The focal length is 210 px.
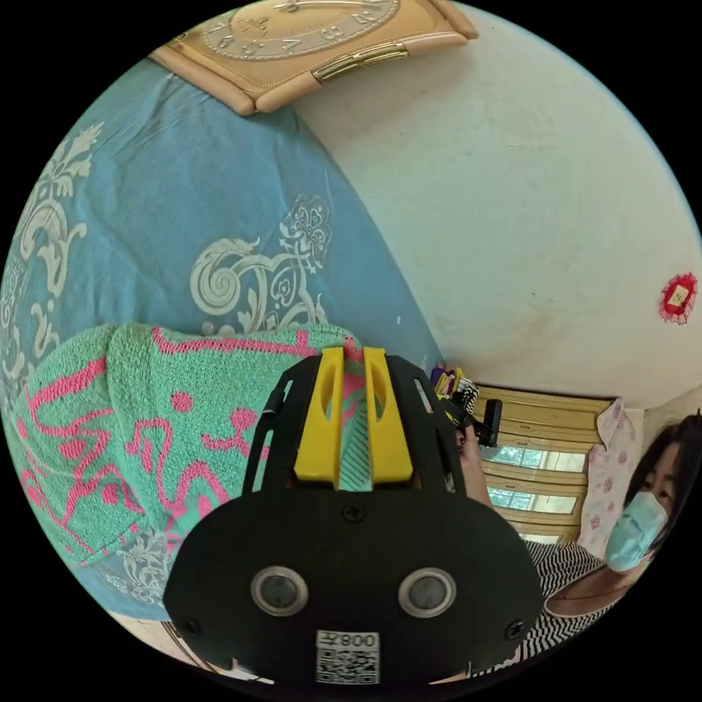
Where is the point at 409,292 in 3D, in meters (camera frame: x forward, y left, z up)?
(0.750, -0.211, 0.253)

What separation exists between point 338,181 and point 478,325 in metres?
0.846

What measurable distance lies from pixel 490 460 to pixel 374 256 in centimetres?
205.3

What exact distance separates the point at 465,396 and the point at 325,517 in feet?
3.790

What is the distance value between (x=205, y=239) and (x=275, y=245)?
0.108m

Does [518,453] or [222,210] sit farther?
[518,453]

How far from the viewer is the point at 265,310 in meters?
0.277

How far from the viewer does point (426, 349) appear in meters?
0.992

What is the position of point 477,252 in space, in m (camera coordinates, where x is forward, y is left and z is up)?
(0.490, -0.358, 0.307)

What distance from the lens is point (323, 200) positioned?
1.096 feet

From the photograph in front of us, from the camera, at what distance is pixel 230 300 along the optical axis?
0.230 metres

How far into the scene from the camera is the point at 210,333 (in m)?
0.214

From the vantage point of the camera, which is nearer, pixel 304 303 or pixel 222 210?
pixel 222 210

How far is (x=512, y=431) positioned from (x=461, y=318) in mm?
1416

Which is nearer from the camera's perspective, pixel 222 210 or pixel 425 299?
pixel 222 210

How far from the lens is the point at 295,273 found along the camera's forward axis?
0.311 m

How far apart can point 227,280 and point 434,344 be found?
1122 mm

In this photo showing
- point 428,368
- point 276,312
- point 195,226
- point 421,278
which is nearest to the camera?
point 195,226

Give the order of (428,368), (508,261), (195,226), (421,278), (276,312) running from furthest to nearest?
(428,368), (421,278), (508,261), (276,312), (195,226)

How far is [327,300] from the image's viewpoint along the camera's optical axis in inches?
15.02

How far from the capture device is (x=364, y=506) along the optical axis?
4.9cm

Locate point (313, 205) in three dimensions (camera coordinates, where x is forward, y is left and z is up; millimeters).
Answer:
(315, 76, 282)

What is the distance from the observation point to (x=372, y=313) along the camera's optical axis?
0.527 meters
